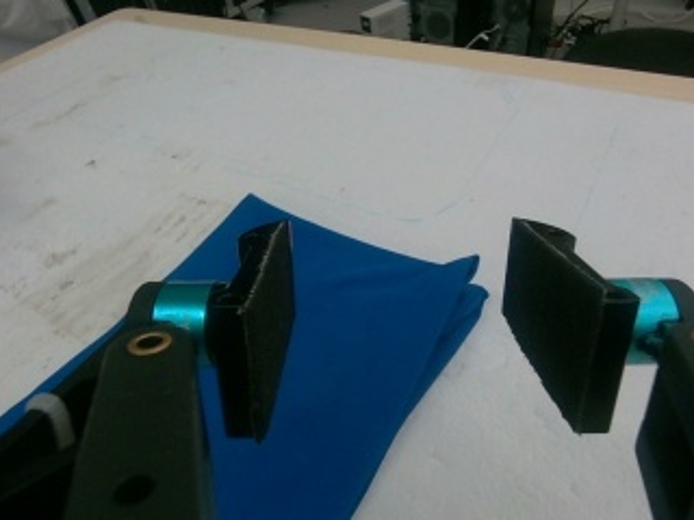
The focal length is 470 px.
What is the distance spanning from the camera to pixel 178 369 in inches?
2.56

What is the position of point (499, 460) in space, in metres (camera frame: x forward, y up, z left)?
(0.189, -0.081, -0.062)

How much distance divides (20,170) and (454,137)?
366mm

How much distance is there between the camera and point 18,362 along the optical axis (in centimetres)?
26.0

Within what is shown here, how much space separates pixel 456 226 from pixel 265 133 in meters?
0.191

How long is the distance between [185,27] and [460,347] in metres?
0.572

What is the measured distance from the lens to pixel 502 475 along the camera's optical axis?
18.6cm

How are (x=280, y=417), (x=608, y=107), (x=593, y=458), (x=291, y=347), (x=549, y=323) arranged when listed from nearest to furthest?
(x=549, y=323) → (x=593, y=458) → (x=280, y=417) → (x=291, y=347) → (x=608, y=107)

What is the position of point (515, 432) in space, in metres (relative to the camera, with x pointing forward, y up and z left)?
(0.196, -0.072, -0.070)

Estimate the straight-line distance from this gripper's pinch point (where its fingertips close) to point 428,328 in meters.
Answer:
0.122

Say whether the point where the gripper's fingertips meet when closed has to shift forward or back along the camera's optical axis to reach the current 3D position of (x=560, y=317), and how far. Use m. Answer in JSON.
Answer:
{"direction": "back", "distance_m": 0.025}

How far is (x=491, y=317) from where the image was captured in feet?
0.776

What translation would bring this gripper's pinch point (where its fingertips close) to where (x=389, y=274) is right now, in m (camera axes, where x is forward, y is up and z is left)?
(0.146, -0.001, -0.013)

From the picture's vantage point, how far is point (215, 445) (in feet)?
0.679

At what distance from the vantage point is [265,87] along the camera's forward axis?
17.76 inches

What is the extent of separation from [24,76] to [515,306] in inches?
25.94

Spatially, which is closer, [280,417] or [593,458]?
[593,458]

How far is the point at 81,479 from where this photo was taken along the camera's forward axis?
0.160 feet

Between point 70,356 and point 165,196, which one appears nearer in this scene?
point 70,356

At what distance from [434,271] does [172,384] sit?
203mm

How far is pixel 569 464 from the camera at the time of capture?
184mm

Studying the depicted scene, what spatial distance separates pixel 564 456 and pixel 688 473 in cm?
13.9

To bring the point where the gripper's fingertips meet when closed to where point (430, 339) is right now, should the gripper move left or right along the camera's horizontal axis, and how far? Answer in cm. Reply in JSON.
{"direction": "right", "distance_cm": 2.9}

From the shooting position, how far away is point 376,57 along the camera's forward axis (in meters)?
0.462

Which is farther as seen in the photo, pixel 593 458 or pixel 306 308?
pixel 306 308

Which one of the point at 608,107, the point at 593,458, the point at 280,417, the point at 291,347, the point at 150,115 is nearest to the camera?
the point at 593,458

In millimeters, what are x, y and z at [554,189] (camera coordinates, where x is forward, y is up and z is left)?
(295, 45, -131)
